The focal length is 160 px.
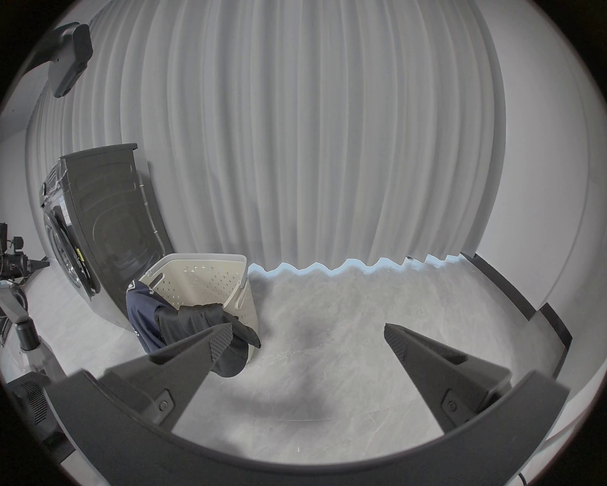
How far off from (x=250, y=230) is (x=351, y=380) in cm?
84.2

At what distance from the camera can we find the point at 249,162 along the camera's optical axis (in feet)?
2.356

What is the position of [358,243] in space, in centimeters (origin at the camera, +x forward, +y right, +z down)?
(96.1, 32.9, 0.1)

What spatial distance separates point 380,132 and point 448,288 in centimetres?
99.7

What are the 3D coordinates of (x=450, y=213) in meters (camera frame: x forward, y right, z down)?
(0.853, 0.965, -0.192)

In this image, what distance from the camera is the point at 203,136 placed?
67.6cm

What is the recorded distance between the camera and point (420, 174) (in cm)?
73.6

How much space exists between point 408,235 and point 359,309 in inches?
21.42

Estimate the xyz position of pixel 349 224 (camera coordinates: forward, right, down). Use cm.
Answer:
(88.2, 24.9, -10.1)

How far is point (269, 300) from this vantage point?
2.700 ft

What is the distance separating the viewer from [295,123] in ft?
2.069

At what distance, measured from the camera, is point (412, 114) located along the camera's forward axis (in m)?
0.606

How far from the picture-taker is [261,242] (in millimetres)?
894

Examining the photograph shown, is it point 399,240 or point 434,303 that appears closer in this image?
point 434,303

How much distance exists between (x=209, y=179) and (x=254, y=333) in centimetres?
80.3

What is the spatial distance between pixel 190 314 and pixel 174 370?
0.366 meters

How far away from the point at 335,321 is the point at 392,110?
1013 mm

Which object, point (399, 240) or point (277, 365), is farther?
point (399, 240)

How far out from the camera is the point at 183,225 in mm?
884

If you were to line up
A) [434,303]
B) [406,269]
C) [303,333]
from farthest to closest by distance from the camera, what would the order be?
[406,269], [434,303], [303,333]

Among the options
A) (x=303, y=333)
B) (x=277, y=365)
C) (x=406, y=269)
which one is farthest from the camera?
(x=406, y=269)

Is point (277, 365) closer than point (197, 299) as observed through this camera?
Yes

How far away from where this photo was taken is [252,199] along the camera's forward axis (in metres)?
0.810
